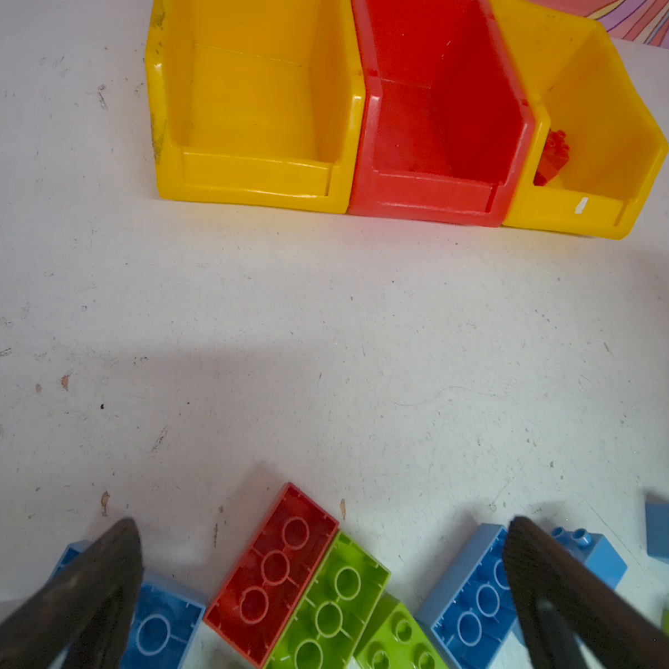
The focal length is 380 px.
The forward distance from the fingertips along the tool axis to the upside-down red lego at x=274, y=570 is 5.1 centimetres.
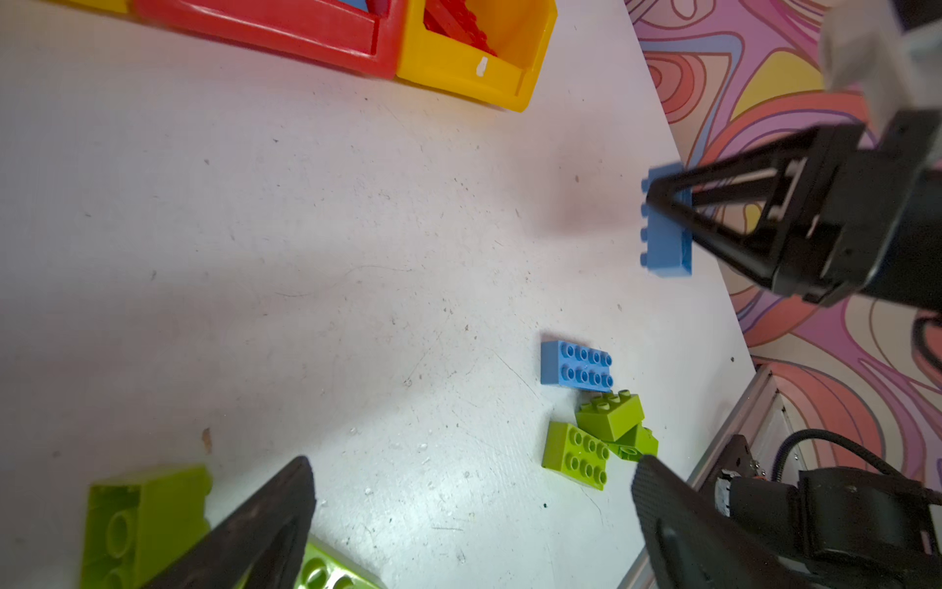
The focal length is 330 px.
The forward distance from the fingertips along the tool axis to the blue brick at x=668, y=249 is 13.7 centimetres.
